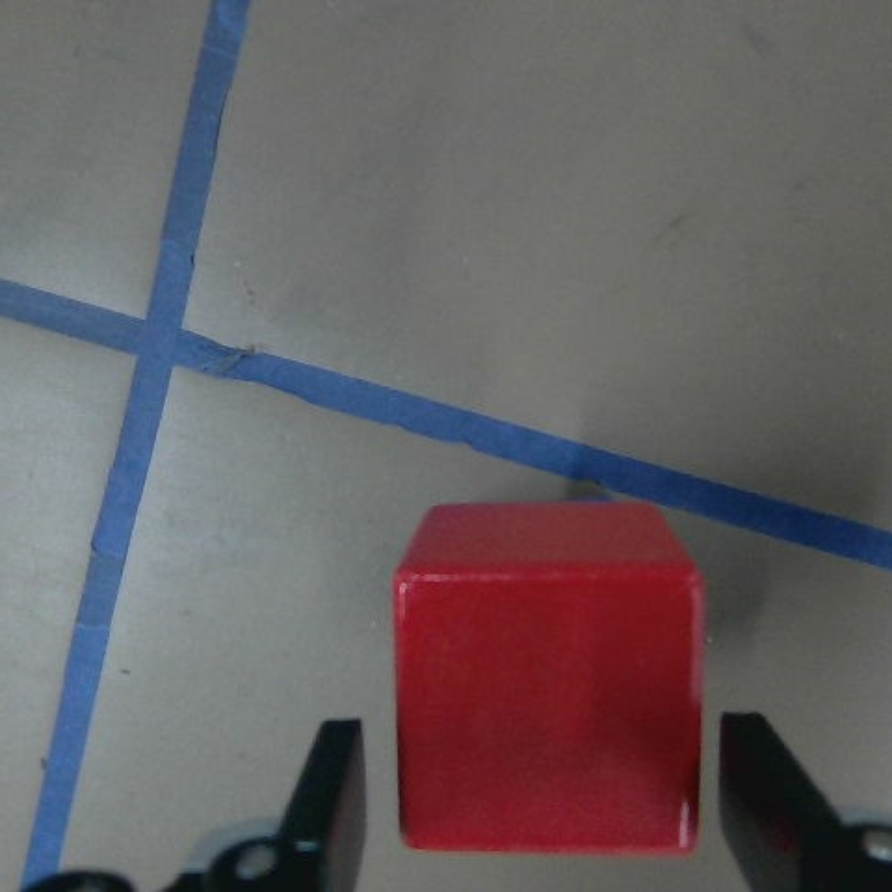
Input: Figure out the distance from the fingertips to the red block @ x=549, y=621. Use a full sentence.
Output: Right now, the red block @ x=549, y=621 is 45 mm from the gripper tips.
